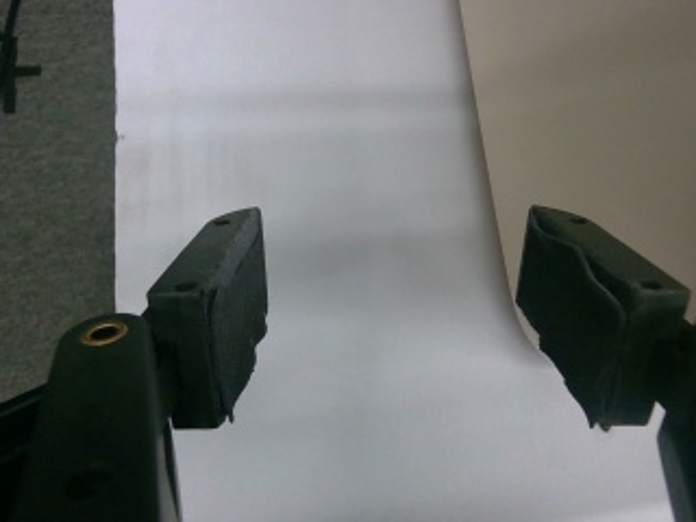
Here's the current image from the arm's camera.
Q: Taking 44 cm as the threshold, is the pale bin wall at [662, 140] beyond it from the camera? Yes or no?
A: No
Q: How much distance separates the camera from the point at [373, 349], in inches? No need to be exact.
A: 6 in
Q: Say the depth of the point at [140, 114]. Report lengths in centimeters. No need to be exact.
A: 17 cm
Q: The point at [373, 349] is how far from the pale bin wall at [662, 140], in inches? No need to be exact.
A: 6 in
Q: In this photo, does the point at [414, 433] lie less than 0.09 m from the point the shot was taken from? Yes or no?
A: No
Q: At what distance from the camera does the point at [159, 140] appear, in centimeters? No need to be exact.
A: 17 cm
